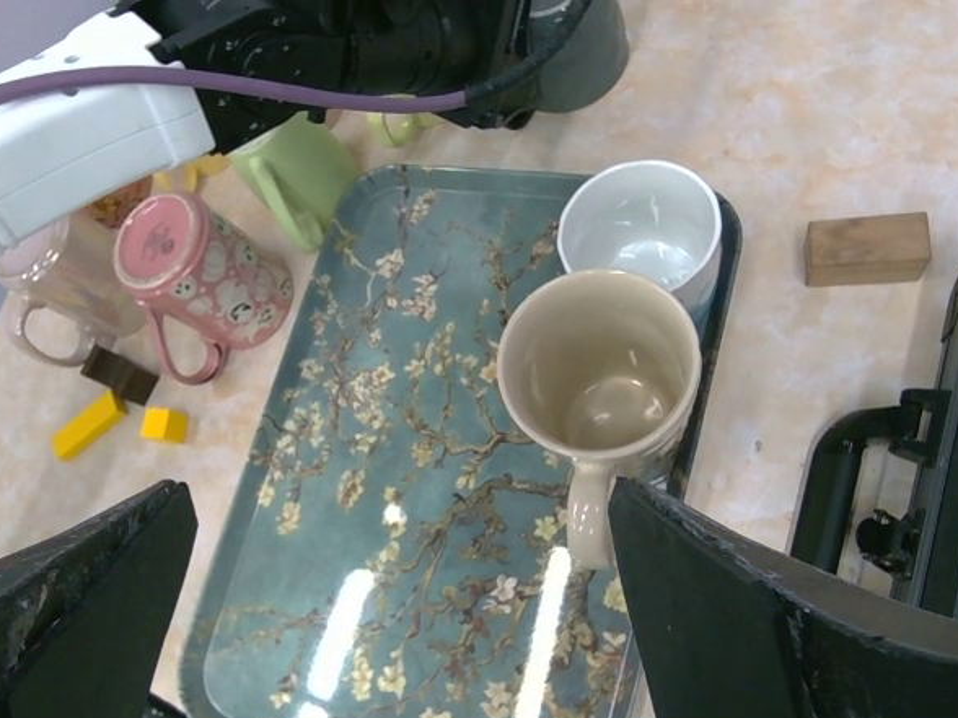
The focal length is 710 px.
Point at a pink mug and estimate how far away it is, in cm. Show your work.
Location: (196, 275)
Edge pixels: (142, 202), (246, 348)
Span in the image = √((246 − 142)² + (348 − 202)²) = 179 px
Physical span ≈ 13.5 cm
Distance from the camera = focal length × physical span / span in the image = 710 × 13.5 / 179 = 53.5 cm
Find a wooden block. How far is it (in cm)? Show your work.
Location: (867, 251)
Edge pixels: (865, 217), (869, 284)
Span in the image = √((869 − 865)² + (284 − 217)²) = 67 px
Physical span ≈ 3.9 cm
Distance from the camera = focal length × physical span / span in the image = 710 × 3.9 / 67 = 41.3 cm
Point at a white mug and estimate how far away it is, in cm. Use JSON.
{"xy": [641, 212], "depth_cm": 42.7}
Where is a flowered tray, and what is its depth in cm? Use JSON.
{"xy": [411, 652], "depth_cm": 45.9}
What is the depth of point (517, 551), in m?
0.450
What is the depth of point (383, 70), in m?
0.364
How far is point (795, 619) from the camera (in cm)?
7.9
